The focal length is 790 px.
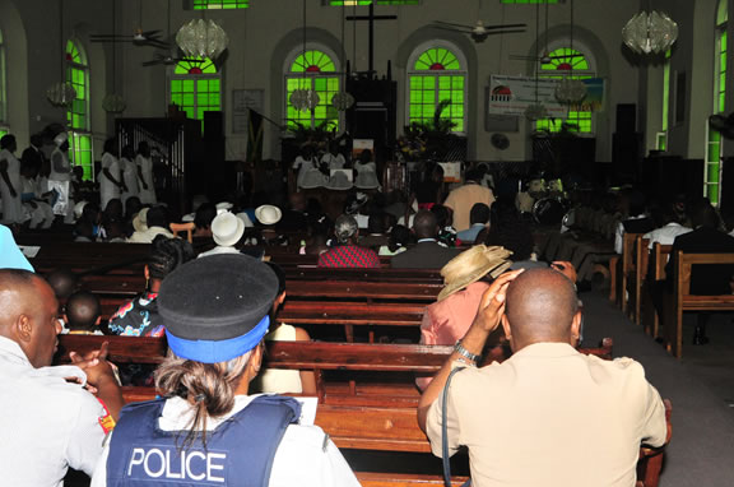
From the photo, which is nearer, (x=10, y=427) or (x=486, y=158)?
(x=10, y=427)

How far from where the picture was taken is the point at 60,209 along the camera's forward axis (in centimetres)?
1237

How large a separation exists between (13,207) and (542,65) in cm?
1230

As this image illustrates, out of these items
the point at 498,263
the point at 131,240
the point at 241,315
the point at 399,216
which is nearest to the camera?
the point at 241,315

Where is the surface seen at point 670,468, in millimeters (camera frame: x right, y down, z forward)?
(1441, 1066, 3787)

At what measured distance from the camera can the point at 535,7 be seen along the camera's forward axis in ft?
59.9

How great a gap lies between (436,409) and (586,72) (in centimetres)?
1788

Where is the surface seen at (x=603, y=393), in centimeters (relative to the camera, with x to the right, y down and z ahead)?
(49, 31, 166)

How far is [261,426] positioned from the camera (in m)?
1.34

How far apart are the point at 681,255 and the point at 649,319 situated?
3.66 ft

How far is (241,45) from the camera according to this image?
1890 cm

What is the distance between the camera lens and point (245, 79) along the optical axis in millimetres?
19004

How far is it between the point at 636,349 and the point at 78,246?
15.1 ft

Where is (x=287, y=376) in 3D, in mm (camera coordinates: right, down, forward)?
(-315, 525, 3134)

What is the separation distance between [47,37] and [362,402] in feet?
48.7

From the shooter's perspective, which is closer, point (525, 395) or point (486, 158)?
point (525, 395)

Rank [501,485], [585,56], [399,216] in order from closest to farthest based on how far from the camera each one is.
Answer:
[501,485], [399,216], [585,56]

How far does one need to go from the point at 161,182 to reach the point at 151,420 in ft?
48.4

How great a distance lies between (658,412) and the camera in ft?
5.85

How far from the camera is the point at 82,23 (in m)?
16.9

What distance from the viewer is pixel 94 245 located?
21.8ft

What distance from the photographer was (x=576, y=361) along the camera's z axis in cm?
169

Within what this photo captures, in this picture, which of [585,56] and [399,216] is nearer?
[399,216]
